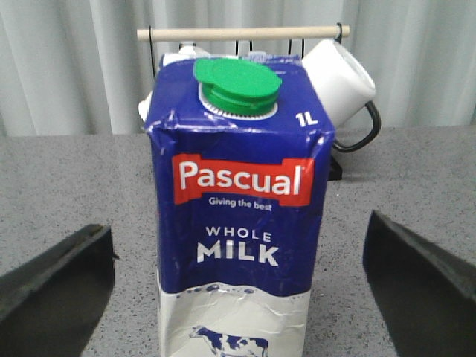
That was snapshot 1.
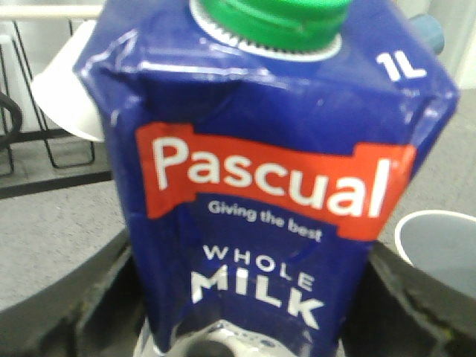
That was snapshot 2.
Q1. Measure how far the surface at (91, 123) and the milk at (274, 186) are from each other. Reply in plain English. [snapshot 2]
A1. The actual distance between the surface at (91, 123) and the milk at (274, 186) is close to 32.7 centimeters.

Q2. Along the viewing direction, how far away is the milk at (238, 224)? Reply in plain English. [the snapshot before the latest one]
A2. Looking through the camera, the milk at (238, 224) is about 15.2 centimeters away.

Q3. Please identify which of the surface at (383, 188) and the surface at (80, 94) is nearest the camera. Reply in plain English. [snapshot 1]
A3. Between the surface at (383, 188) and the surface at (80, 94), the one closer to the camera is the surface at (383, 188).

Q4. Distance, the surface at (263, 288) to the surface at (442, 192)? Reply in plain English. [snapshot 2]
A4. The estimated distance from the surface at (442, 192) to the surface at (263, 288) is 44.8 centimeters.

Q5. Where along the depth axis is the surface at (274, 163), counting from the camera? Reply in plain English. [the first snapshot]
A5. Seen from the camera, the surface at (274, 163) lies at a depth of 13.9 centimeters.

